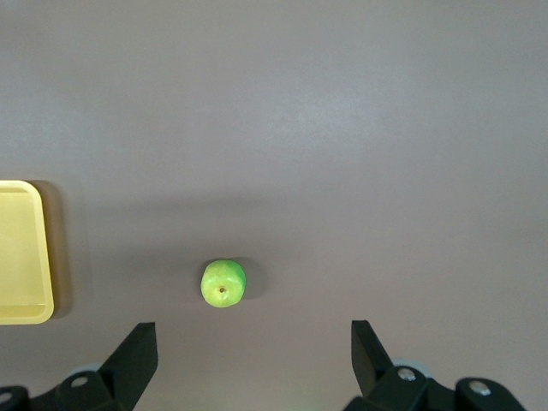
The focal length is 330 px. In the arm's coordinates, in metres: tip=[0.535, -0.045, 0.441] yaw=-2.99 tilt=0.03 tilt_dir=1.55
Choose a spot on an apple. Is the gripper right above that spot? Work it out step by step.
Apple: at (223, 284)
Where the gripper would land: (269, 203)
Gap right in the picture ≈ -0.077 m
Gap up in the picture ≈ -0.128 m
Picture right, in the arm's axes = (cos(yaw), sin(yaw)) = (cos(-2.99), sin(-2.99)) = (-0.989, -0.151)
Picture up, in the arm's axes = (-sin(yaw), cos(yaw)) = (0.151, -0.989)
Move = gap right × picture right + gap up × picture up = -0.077 × (-0.989, -0.151) + (-0.128) × (0.151, -0.989) = (0.057, 0.138) m
Goal = tip + move = (0.535, -0.045) + (0.057, 0.138) = (0.592, 0.093) m
Length of the move = √(0.057² + 0.138²) = 0.149 m
Lined up (within 0.02 m)? 0.149 ≥ 0.02, so no
